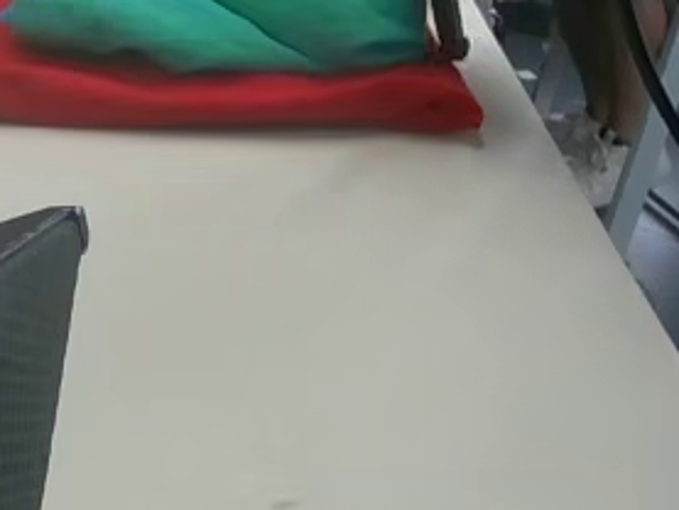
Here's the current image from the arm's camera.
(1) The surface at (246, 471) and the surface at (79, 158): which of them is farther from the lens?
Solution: surface at (79, 158)
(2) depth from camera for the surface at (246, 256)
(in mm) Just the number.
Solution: 295
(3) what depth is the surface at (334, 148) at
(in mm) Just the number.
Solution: 373
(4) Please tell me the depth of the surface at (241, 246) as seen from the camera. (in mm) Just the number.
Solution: 299
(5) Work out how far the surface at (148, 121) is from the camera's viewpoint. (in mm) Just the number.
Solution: 351
